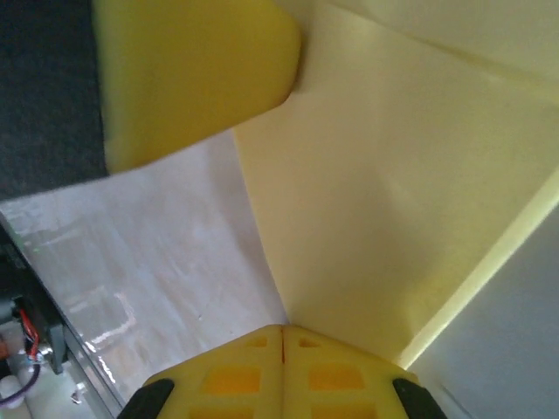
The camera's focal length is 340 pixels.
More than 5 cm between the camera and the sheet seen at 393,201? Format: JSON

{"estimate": true}

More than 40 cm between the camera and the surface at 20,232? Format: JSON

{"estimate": false}

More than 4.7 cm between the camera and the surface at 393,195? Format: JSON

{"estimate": true}

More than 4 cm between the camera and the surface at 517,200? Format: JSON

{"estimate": true}

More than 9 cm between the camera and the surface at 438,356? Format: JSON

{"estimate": false}

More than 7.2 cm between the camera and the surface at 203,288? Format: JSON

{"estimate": true}

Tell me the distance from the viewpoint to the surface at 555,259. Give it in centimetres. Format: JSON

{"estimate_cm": 5.0}

